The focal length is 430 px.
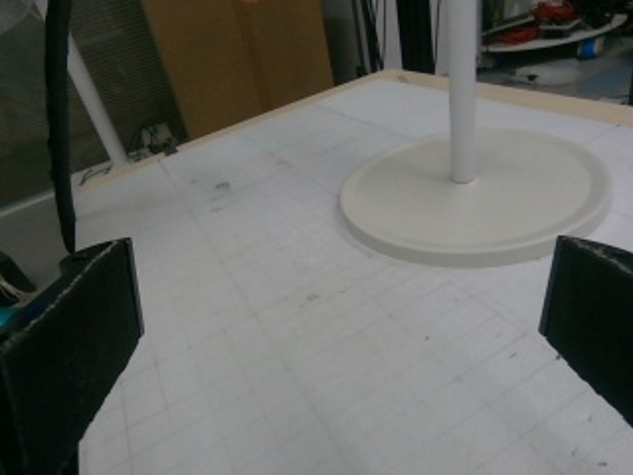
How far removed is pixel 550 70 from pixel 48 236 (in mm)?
2903

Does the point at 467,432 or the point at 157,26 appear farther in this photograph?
the point at 157,26

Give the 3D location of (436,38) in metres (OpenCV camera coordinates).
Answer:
(0.411, -0.686, 1.499)

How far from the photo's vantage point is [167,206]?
0.473m

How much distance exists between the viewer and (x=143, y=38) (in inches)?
94.61

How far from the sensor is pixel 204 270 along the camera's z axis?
352 millimetres

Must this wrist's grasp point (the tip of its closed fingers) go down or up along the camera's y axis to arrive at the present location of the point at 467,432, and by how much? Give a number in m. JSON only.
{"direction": "down", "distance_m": 0.082}

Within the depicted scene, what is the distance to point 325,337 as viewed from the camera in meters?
0.264

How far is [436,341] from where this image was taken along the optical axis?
245 millimetres

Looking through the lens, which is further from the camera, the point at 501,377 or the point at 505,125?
the point at 505,125

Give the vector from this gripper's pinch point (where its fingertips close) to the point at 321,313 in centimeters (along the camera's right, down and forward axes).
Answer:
(0.0, 4.3, 16.9)

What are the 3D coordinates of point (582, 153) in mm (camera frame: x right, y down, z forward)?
(217, -69, 362)

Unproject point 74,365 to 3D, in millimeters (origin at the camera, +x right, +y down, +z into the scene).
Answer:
(-38, 20, 64)

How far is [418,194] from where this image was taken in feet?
1.180

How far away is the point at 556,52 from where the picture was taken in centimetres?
269.4

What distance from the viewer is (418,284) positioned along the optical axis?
28.7 centimetres

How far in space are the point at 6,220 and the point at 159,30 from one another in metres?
1.629

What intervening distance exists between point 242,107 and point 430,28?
0.885 metres

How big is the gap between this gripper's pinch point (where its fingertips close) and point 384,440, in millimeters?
130

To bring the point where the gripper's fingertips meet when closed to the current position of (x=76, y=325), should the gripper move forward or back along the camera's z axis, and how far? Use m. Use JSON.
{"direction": "back", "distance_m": 0.048}

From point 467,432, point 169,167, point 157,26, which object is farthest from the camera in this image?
point 157,26

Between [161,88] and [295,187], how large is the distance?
2452 millimetres

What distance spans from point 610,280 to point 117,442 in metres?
0.245

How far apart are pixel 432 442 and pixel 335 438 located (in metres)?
0.045

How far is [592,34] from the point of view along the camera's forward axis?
8.100 feet

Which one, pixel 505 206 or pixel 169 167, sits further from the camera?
pixel 169 167

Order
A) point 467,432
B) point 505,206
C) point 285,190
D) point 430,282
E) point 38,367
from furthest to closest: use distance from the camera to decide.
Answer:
point 285,190, point 505,206, point 430,282, point 467,432, point 38,367
